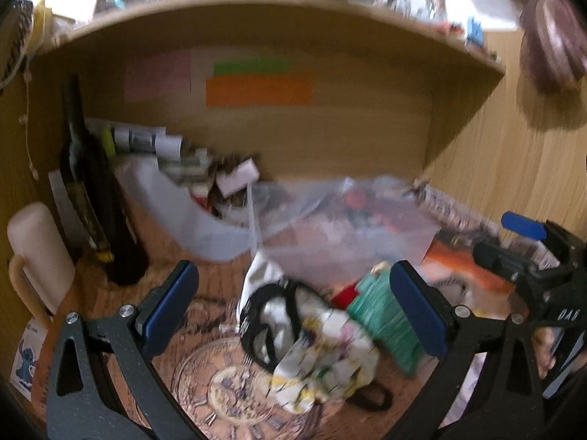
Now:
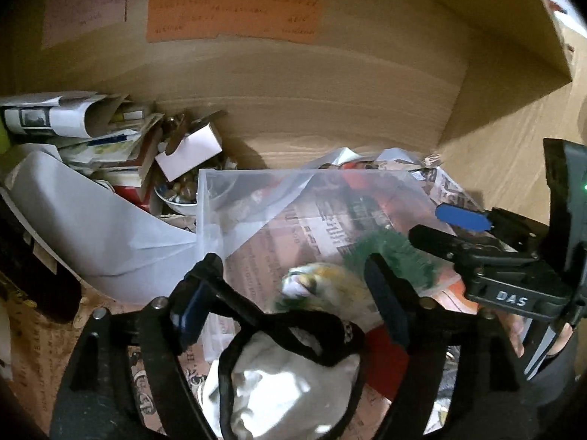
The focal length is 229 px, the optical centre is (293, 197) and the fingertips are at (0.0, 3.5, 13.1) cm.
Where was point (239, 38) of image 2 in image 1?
[265, 106]
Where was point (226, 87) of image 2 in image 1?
[259, 138]
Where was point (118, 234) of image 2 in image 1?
[190, 223]
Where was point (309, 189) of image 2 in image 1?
[321, 206]
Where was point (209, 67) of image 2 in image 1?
[247, 125]
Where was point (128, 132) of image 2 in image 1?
[201, 161]
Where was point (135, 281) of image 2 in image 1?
[198, 255]
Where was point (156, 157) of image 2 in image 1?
[216, 180]
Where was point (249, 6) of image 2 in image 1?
[269, 84]
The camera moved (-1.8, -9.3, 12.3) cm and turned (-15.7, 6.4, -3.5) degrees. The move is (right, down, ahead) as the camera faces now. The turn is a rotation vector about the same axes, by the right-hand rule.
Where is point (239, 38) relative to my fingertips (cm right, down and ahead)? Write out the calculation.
In image 1: (265, 106)
Lens distortion: too large to triangulate
Depth by eye: about 21.7 cm
Right of the camera: about -6.4 cm
Down from the camera: about -18.7 cm
Offset = (right, down, depth) - fingertips = (-6.4, -18.7, 21.7) - (0.0, 3.5, 13.1) = (-6.4, -22.2, 8.6) cm
Would closing now pinch that exact spot? no
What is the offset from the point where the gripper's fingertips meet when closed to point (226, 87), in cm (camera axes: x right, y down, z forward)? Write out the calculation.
In image 1: (259, 138)
Lens distortion: too large to triangulate
Depth by eye: about 25.7 cm
Right of the camera: about -8.5 cm
Down from the camera: about -13.9 cm
Offset = (right, down, depth) - fingertips = (-8.5, -13.9, 25.7) - (0.0, 3.5, 13.1) = (-8.5, -17.4, 12.6) cm
Would closing now pinch that exact spot? no
